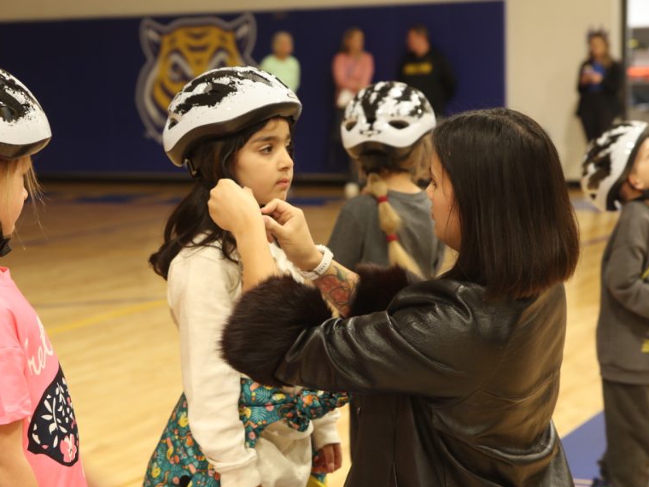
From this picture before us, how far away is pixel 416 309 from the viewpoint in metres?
1.78

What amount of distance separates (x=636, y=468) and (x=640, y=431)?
0.43 ft

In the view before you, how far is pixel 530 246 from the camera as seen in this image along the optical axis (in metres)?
1.78

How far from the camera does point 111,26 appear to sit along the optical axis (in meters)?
16.8

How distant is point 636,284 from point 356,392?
2227mm

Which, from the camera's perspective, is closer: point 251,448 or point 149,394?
point 251,448

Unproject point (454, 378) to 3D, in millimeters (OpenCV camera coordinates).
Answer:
(198, 205, 1748)

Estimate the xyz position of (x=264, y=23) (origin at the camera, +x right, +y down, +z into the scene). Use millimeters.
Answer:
(-831, -3027, 15900)

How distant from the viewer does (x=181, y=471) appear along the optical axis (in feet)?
8.07

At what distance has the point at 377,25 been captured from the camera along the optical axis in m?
15.2

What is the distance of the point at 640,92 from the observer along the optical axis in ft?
51.2

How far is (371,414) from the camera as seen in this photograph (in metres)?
1.86

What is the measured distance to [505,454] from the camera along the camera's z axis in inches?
71.6

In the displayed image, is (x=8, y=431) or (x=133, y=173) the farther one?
(x=133, y=173)

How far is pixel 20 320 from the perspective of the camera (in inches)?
73.6

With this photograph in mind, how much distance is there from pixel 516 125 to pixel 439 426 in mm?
491

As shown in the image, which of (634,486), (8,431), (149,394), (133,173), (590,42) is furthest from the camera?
(133,173)

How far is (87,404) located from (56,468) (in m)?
3.74

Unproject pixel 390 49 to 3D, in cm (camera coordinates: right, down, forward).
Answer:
(87, -255, 1522)

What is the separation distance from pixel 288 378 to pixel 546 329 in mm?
416

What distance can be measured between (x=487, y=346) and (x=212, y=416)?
0.78 m

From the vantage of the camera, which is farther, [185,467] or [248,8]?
[248,8]

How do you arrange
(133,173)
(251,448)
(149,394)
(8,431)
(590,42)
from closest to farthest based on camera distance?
(8,431) < (251,448) < (149,394) < (590,42) < (133,173)
